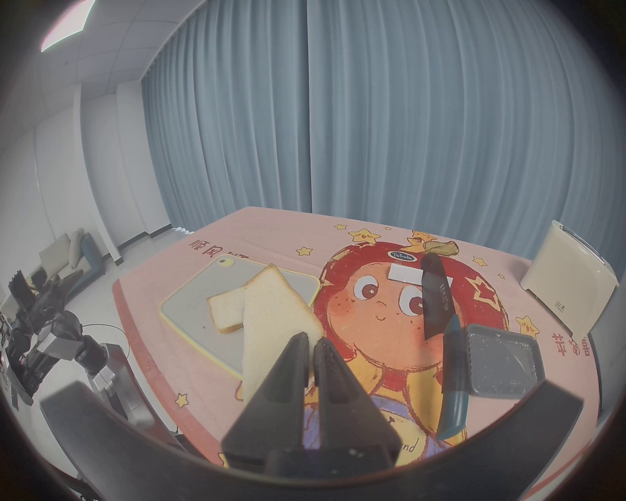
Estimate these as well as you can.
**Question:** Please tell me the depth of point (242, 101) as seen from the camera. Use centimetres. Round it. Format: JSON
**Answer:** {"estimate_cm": 95}

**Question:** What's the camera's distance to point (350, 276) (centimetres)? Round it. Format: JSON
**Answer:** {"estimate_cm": 31}

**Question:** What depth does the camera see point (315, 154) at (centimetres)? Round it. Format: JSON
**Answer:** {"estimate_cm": 90}

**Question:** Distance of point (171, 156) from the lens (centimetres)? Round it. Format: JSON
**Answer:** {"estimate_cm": 163}

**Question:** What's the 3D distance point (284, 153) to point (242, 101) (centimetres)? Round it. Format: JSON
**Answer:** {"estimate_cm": 59}

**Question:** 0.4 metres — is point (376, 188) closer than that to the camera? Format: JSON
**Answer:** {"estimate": false}

